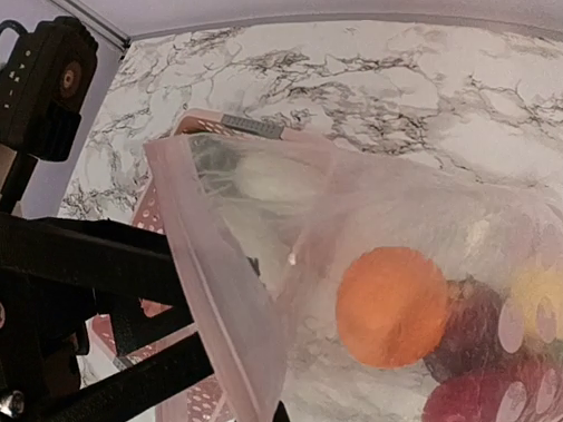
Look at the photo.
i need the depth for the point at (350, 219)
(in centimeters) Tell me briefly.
The estimated depth of the point at (350, 219) from the camera is 35.2 centimeters.
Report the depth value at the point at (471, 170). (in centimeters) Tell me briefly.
The depth of the point at (471, 170) is 34.3 centimeters.
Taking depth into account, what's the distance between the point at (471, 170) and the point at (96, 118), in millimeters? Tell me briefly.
The 3D distance between the point at (471, 170) and the point at (96, 118) comes to 653 millimeters.
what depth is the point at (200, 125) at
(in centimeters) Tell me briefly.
The distance between the lens and the point at (200, 125) is 43.6 centimeters.
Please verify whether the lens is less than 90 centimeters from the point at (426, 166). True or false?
true
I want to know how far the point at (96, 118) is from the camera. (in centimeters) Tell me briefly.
From the viewpoint of this photo, the point at (96, 118) is 67.6 centimeters away.
